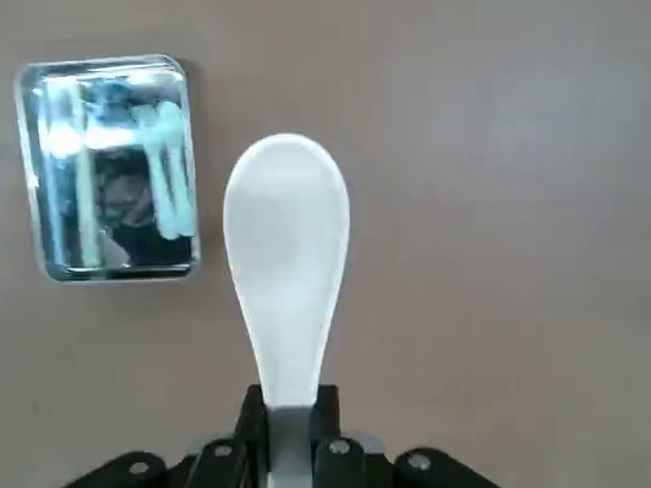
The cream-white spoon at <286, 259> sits 136mm from the camera.
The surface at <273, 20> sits 532mm from the camera.
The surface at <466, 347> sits 575mm from the camera.
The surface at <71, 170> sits 572mm from the camera.
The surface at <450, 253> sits 558mm from the camera.
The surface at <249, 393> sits 140mm from the camera.
